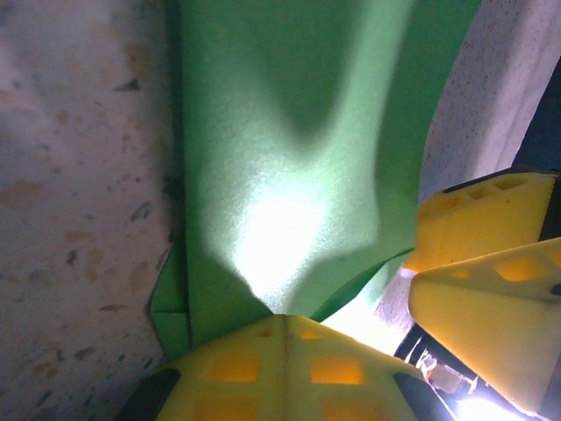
depth at point [173, 368] = 6.5 centimeters
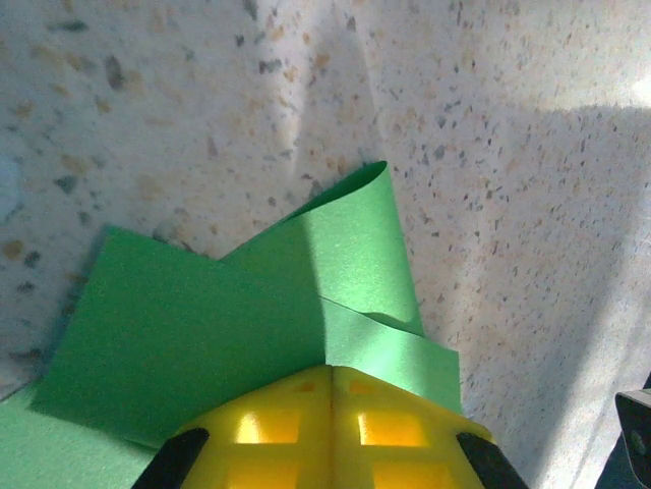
depth at point [479, 296] = 13.0 centimeters
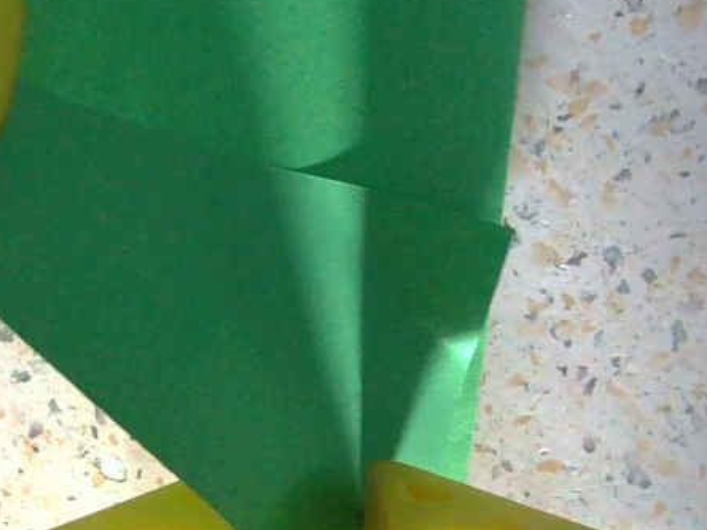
depth at point [574, 390] = 9.8 centimeters
